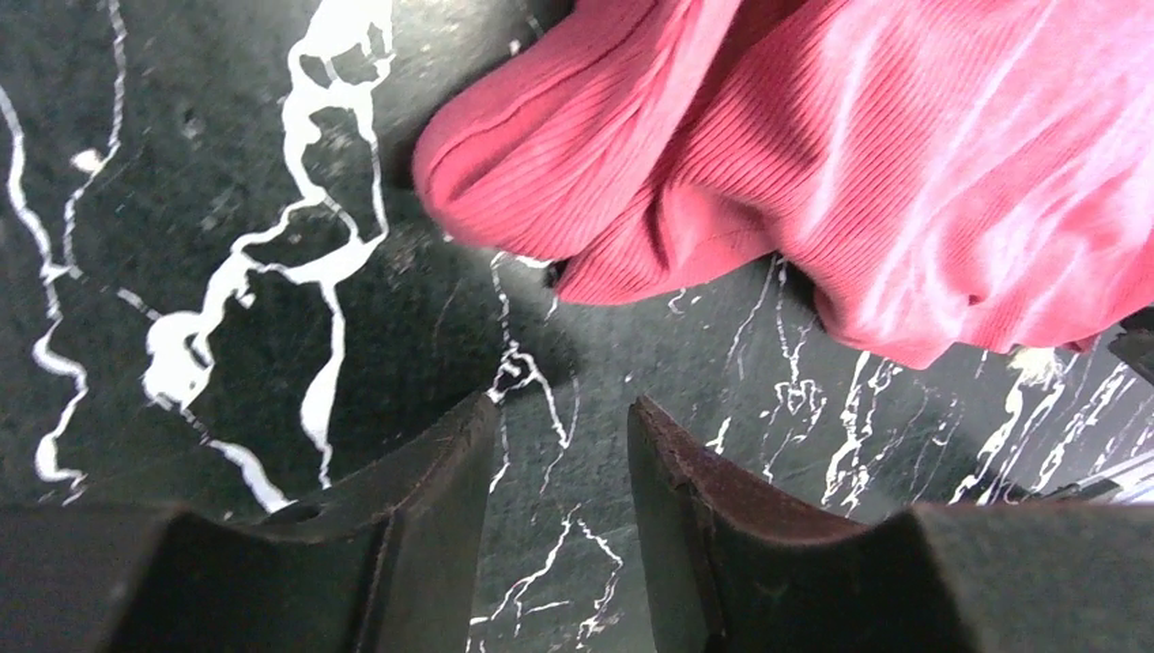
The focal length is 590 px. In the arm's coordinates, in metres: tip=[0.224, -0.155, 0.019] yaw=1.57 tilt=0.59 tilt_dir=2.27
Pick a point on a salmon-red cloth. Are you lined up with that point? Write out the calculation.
Salmon-red cloth: at (896, 139)
Going straight down, the gripper lands at: (542, 384)
Gap right in the picture ≈ 0.057 m
Gap up in the picture ≈ 0.066 m
Picture right, in the arm's axes = (cos(yaw), sin(yaw)) = (cos(1.57), sin(1.57)) = (0.001, 1.000)
Picture up, in the arm's axes = (-sin(yaw), cos(yaw)) = (-1.000, 0.001)
Move = gap right × picture right + gap up × picture up = 0.057 × (0.001, 1.000) + 0.066 × (-1.000, 0.001) = (-0.066, 0.057) m
New position = tip + move = (0.224, -0.155) + (-0.066, 0.057) = (0.158, -0.098) m
Distance to move = √((-0.066)² + 0.057²) = 0.087 m
Lined up (within 0.02 m)? 0.087 ≥ 0.02, so no
